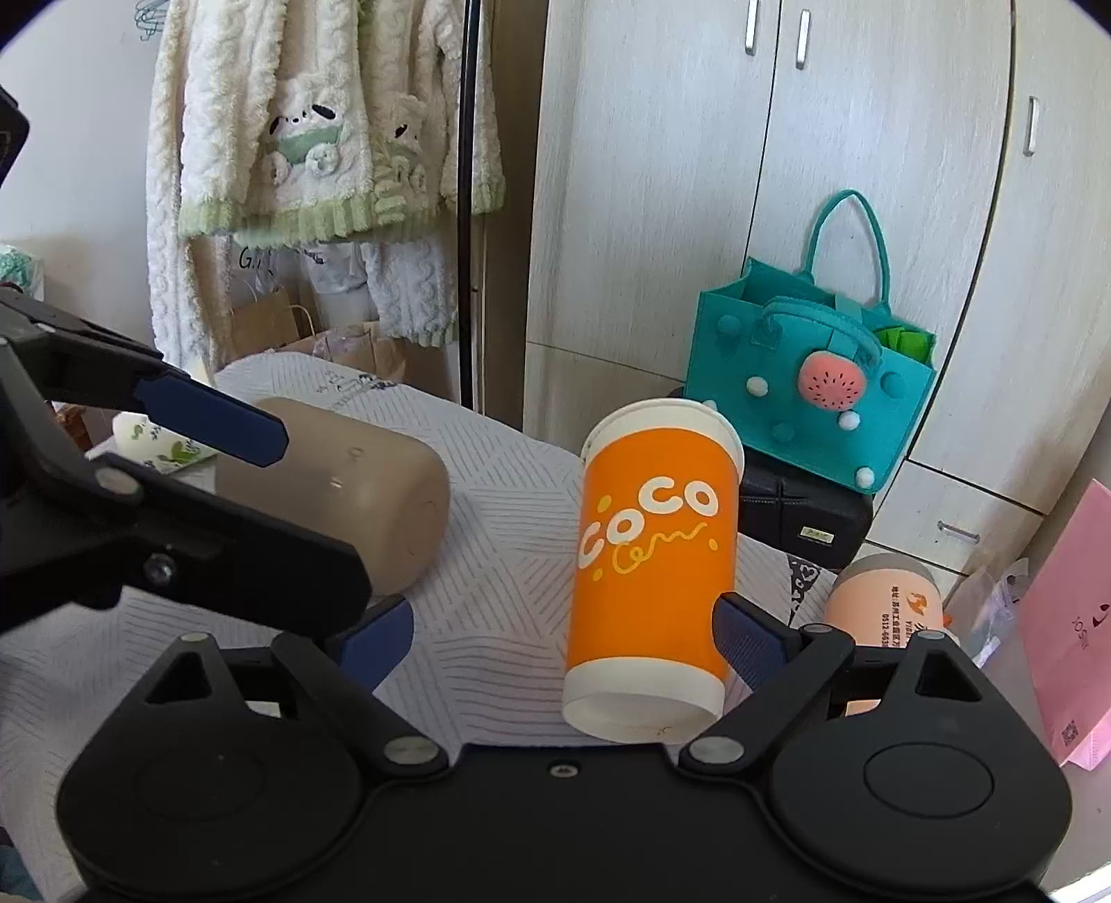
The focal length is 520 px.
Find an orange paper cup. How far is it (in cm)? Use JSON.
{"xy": [665, 462], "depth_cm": 20.8}
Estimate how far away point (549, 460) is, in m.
0.324
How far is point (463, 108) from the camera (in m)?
0.481
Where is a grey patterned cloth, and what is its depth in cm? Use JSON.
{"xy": [480, 675], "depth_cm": 20.3}
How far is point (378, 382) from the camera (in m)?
0.379
